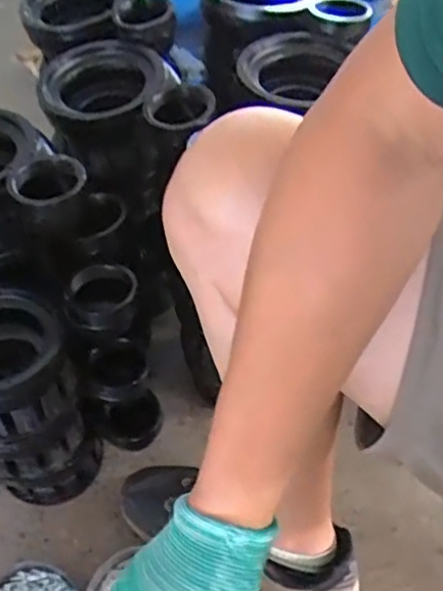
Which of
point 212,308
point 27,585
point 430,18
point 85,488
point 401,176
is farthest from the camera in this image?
point 85,488

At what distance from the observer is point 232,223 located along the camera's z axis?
17.63 inches

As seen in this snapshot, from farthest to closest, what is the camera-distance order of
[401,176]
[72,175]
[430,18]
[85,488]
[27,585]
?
[85,488]
[27,585]
[72,175]
[401,176]
[430,18]

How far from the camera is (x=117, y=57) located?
0.778 metres

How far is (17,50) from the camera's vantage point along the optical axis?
1244 millimetres

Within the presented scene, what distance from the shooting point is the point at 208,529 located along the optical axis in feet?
1.090

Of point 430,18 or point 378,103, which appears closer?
point 430,18

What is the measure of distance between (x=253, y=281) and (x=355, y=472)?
47.4cm

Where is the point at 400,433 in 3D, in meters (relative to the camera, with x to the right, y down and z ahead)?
(0.129, 0.100, 0.456)

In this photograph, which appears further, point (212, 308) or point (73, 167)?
point (73, 167)

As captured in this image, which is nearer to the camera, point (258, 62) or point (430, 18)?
point (430, 18)

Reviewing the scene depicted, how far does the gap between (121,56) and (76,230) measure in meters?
0.241

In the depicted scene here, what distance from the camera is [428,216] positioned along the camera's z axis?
1.214ft

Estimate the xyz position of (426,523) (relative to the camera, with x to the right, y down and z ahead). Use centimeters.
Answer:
(24.1, 26.9, 73.8)

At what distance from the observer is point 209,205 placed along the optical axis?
448 millimetres

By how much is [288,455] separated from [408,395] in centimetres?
12.0

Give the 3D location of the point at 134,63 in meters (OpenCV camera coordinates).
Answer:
(-0.107, -0.280, 0.791)

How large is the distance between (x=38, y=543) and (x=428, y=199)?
2.002 ft

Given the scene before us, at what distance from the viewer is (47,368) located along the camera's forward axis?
613 mm

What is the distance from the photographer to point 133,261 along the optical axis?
0.811 m

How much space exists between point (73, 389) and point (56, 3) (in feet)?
1.824

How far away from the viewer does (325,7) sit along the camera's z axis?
2.682 feet

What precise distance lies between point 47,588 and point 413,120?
0.621 meters
